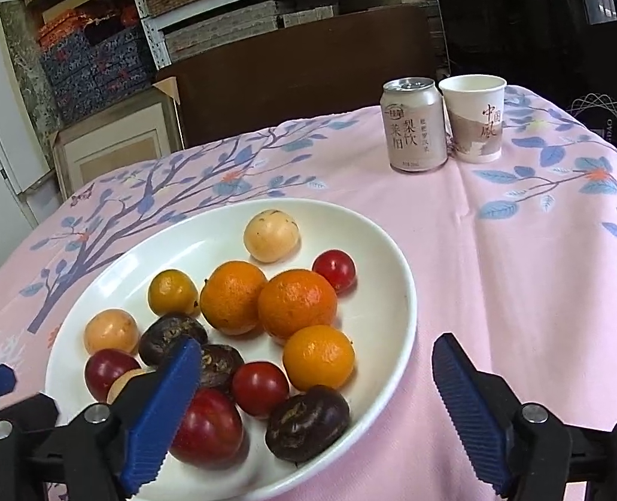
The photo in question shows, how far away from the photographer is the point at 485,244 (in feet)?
0.826

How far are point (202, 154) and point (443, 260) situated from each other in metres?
0.433

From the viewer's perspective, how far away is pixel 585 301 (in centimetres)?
17.5

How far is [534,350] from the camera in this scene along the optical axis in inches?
6.69

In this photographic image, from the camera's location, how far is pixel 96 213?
1.634 ft

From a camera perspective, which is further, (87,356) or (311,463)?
(87,356)

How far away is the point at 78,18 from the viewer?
42.10 inches

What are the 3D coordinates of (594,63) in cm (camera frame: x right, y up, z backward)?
(84.3, 55.1, -73.7)

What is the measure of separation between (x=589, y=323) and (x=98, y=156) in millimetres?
1464

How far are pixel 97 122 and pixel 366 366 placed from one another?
138.1 centimetres

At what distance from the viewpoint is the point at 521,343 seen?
0.582 feet

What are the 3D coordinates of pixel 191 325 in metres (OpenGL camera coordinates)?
(-0.075, -0.049, -0.227)

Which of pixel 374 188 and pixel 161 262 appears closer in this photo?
pixel 161 262

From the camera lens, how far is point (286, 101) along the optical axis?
107.3cm

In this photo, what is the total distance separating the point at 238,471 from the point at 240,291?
0.103m

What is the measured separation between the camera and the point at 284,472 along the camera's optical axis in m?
0.145

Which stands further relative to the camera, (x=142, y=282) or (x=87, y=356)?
(x=142, y=282)
